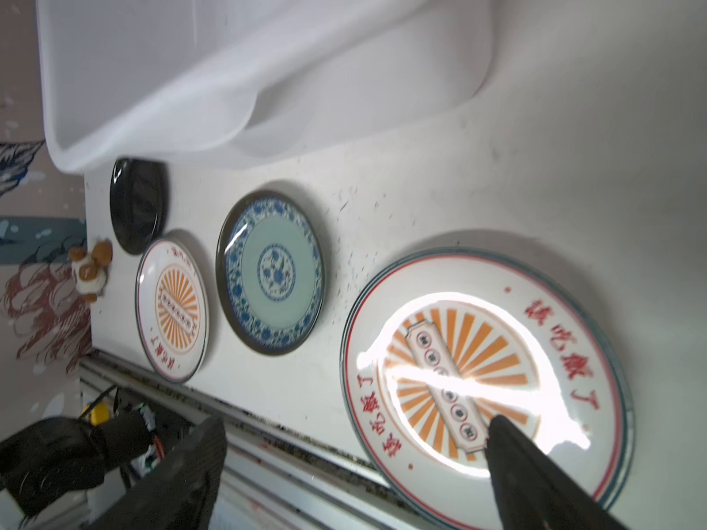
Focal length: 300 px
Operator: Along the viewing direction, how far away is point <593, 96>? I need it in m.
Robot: It's roughly 0.162m from the lens.
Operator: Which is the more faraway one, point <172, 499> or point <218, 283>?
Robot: Point <218, 283> is farther.
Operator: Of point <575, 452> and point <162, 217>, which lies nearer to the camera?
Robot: Looks like point <575, 452>.
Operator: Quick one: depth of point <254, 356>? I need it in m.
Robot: Approximately 0.331m.
